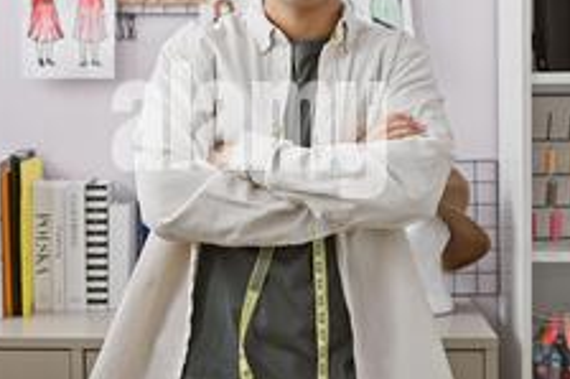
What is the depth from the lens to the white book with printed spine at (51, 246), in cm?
166.7
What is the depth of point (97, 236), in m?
1.68
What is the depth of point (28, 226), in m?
1.65
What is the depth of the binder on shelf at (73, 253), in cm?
167.4
